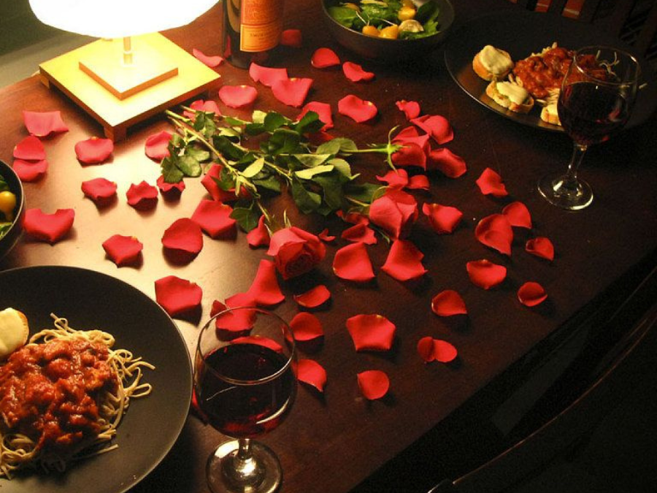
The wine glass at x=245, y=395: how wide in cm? 8.4 centimetres.
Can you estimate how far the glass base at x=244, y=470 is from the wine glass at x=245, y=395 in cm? 9.6 centimetres.
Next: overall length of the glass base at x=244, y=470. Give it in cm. 6.4 centimetres.
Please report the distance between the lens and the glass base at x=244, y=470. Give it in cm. 95.7 centimetres.
